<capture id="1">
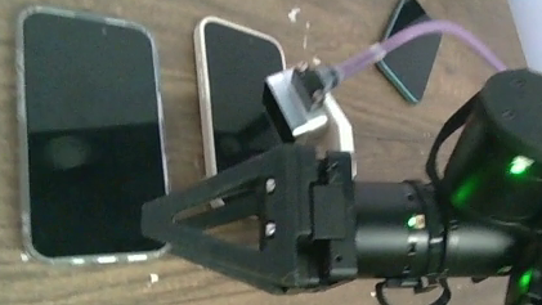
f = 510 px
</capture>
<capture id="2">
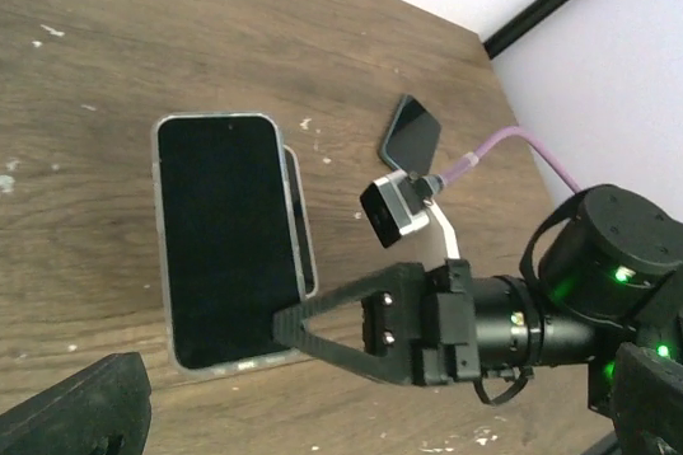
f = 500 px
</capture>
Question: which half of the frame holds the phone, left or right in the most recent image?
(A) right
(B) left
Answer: B

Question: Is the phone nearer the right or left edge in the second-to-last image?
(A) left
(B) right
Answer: A

